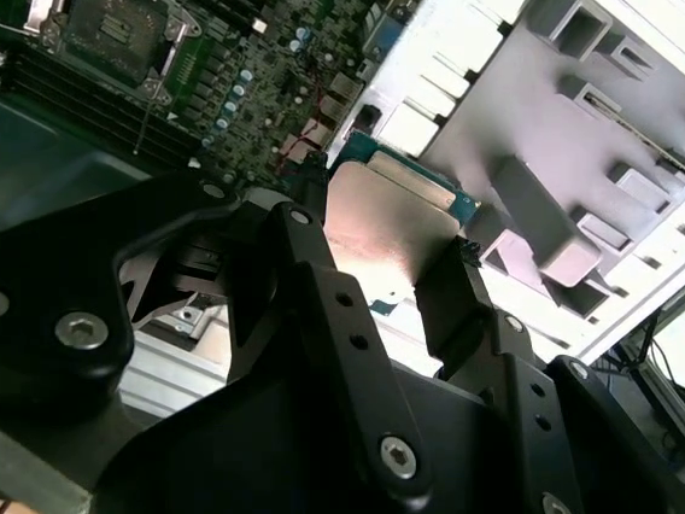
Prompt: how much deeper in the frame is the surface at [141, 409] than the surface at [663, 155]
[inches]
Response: 7.4

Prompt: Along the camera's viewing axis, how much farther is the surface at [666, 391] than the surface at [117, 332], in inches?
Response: 44.6

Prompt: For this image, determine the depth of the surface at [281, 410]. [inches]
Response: 2.8

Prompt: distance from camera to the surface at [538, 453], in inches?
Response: 3.0

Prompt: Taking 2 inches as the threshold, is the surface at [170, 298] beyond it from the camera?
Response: Yes.

